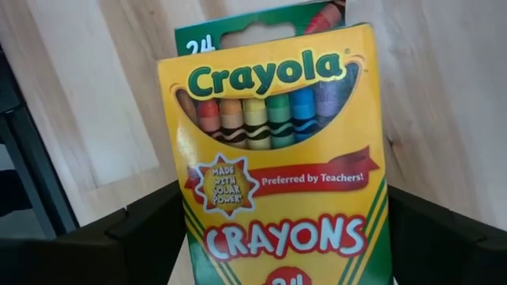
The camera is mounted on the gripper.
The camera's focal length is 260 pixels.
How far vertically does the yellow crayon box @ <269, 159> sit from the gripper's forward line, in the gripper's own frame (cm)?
Up: 2.3 centimetres.

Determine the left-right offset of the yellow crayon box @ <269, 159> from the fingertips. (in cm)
Left: 0.5 centimetres.

